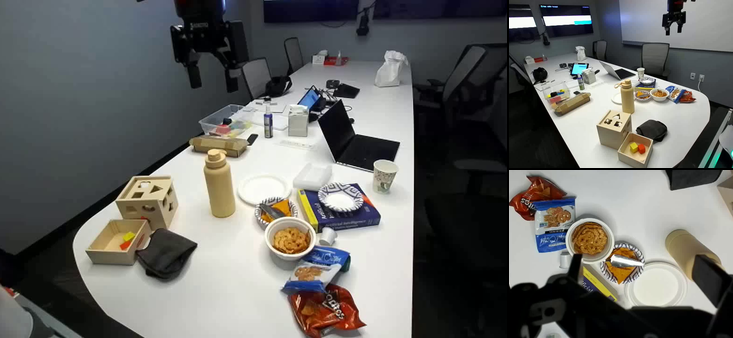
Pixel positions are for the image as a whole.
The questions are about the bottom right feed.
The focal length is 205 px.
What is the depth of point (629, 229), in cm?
69.3
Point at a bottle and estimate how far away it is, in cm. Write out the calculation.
Location: (682, 248)
Edges: (678, 265), (704, 245)
Span in the image = √((704 - 678)² + (265 - 245)²) = 33 px
Physical span ≈ 8.7 cm
Depth = focal length · physical span / span in the image = 205 · 8.7 / 33 = 54.0 cm
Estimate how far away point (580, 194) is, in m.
0.659
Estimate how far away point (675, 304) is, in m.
0.772
